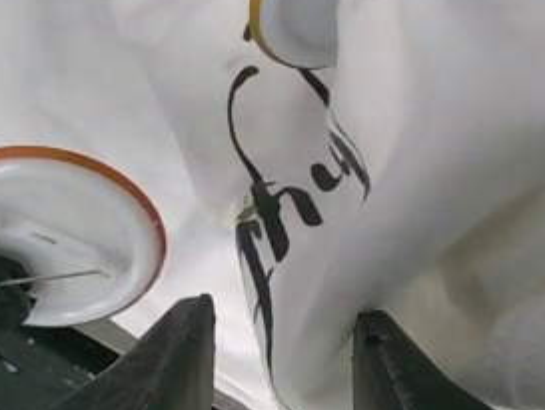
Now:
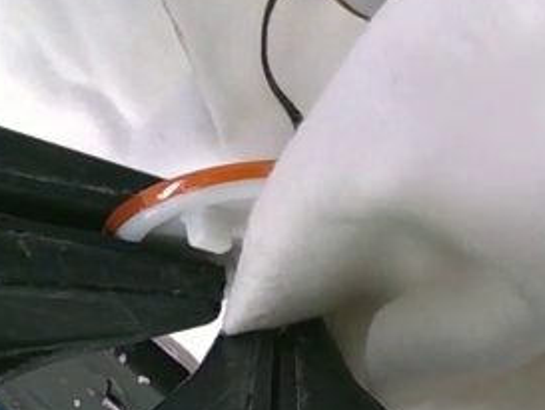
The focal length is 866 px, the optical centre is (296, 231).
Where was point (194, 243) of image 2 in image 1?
moved
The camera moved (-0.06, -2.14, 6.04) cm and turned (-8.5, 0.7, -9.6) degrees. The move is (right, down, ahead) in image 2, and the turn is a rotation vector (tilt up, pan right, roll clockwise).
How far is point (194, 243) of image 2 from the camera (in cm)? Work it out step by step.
In image 1: it moved, so can't triangulate
Depth by eye ≈ 11.9 cm
